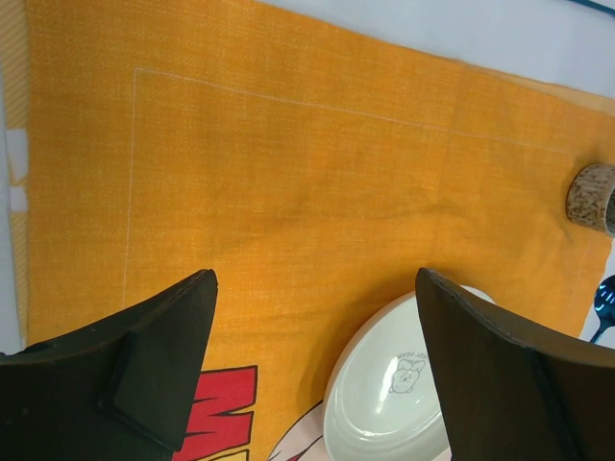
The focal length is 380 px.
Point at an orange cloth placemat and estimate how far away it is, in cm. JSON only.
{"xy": [304, 157], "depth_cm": 24.8}
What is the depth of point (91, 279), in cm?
21.3
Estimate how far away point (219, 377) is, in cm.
26.6
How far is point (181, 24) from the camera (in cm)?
19.7
